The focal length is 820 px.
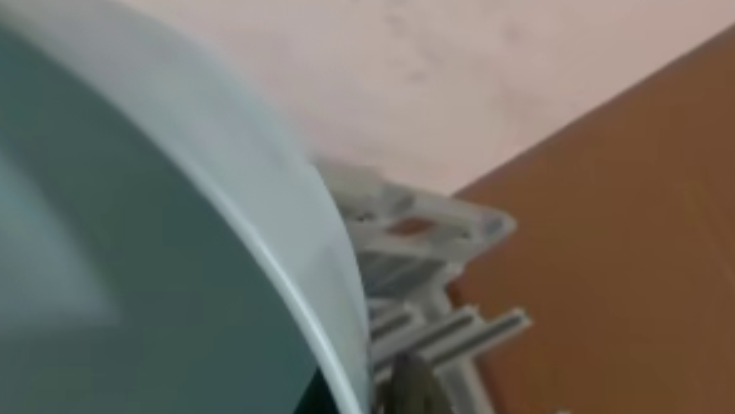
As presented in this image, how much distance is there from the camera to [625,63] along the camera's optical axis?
0.498 meters

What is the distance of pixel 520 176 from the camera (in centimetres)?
55.9

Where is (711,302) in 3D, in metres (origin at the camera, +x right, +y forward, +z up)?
(0.204, 0.491, -0.056)

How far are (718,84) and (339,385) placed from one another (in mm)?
487

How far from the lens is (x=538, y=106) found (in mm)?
510

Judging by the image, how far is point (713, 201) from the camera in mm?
497

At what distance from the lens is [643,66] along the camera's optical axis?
1.667 ft

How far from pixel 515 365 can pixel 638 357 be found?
7.9cm

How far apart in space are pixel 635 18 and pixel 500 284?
0.198 m

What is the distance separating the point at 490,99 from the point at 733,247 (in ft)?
0.554

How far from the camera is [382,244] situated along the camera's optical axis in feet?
1.239

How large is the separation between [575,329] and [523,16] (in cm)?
21.6

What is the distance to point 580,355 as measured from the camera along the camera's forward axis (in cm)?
52.6

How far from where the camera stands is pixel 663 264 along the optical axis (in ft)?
1.665

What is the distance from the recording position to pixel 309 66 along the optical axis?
0.381m

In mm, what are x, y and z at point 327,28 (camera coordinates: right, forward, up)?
(-18, 360, 80)

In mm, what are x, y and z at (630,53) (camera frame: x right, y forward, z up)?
(160, 492, 94)

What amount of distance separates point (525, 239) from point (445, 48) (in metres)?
0.185
